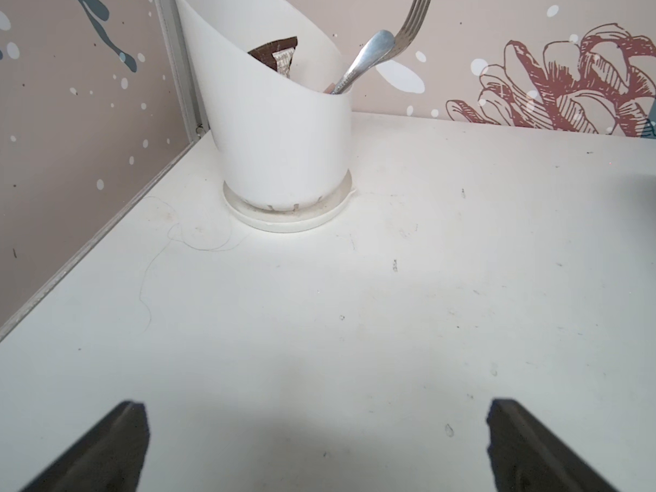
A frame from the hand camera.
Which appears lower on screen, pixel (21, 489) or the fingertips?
Pixel (21, 489) is lower in the photo.
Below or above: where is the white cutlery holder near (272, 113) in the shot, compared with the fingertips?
In the shot, the white cutlery holder near (272, 113) is above the fingertips.
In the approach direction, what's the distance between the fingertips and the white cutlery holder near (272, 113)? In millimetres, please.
To be level with the white cutlery holder near (272, 113), the gripper must still advance 170 mm.
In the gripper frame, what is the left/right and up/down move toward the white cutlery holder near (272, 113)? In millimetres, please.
The sideways and vertical offset from the gripper's axis to the white cutlery holder near (272, 113) is 29 mm left and 33 mm up.
